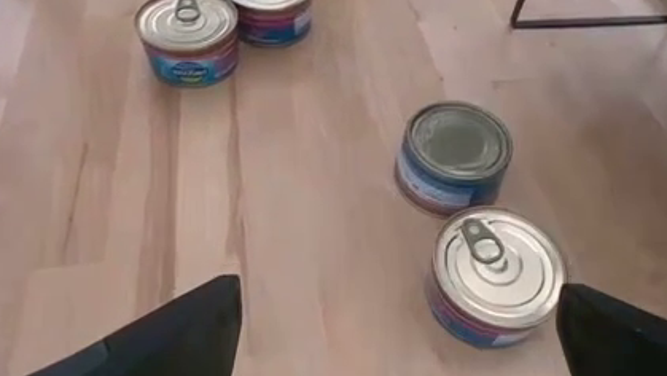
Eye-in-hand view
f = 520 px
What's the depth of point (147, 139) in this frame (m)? 0.422 m
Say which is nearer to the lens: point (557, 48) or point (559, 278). Point (559, 278)
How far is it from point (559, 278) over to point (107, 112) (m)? 0.373 m
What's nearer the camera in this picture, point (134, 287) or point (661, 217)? Point (134, 287)
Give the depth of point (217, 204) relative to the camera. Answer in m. 0.385 m
